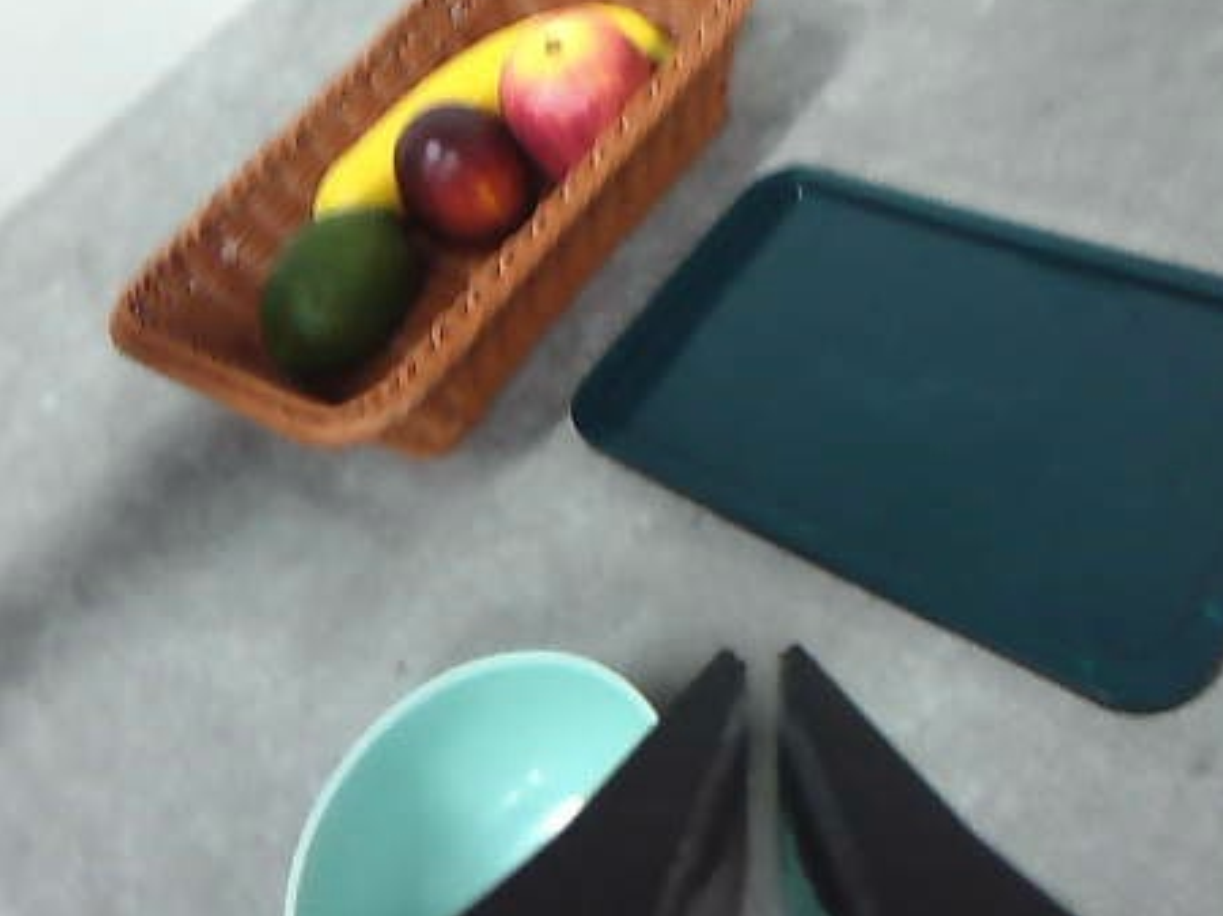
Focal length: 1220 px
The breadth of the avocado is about 7.5 centimeters.
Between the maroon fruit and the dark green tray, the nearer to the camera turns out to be the dark green tray.
